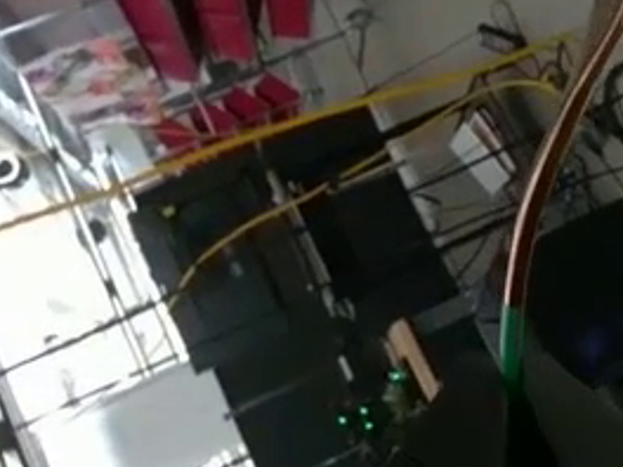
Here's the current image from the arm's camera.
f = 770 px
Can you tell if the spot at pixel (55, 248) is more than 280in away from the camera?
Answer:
no
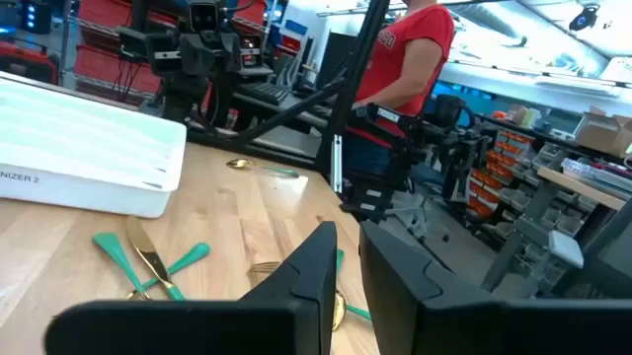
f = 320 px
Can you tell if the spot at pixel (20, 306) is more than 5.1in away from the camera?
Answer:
yes
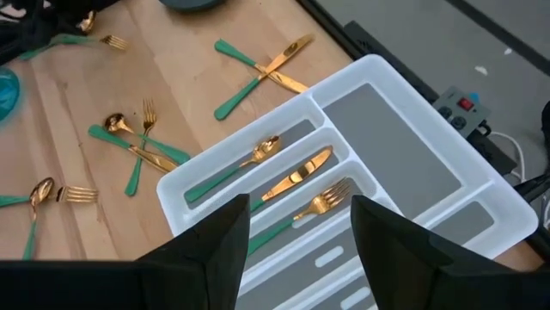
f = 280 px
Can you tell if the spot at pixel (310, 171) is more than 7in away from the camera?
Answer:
yes
